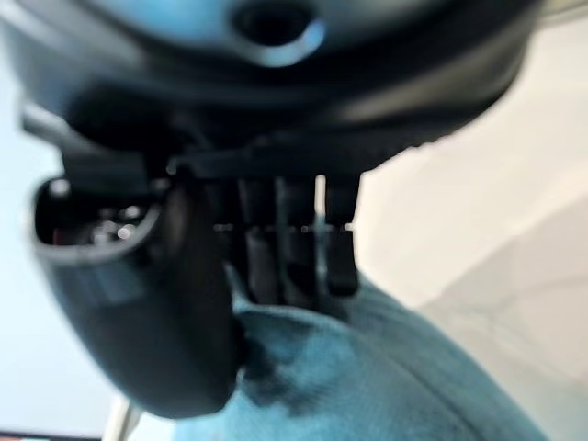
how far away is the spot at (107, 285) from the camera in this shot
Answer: 5.2 cm.
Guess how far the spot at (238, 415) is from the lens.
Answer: 7.5 cm.
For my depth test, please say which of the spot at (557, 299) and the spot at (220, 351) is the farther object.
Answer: The spot at (557, 299).
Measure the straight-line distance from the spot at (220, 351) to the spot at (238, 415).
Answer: 2.1 cm.
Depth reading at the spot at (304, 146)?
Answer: 6.2 cm.
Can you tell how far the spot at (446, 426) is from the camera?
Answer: 7.3 cm.
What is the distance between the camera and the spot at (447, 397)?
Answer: 7.8 cm.
